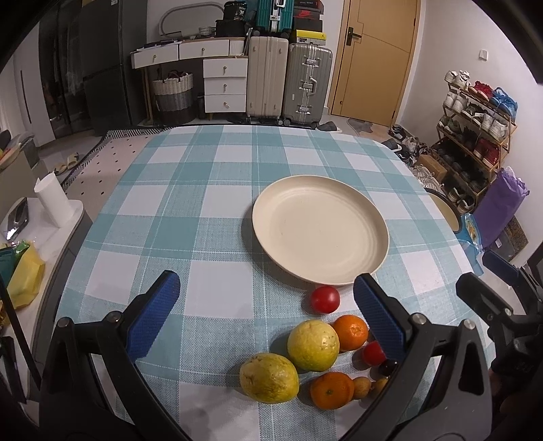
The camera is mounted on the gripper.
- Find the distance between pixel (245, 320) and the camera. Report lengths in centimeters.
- It's about 22 cm away.
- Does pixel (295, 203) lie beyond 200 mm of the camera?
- yep
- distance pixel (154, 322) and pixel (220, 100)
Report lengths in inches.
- They're about 77 in apart.
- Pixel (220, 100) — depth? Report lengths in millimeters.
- Looks like 1666 mm.
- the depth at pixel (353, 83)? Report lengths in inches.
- It's 78 in away.
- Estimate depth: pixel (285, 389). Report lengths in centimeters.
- I'd say 13 cm.
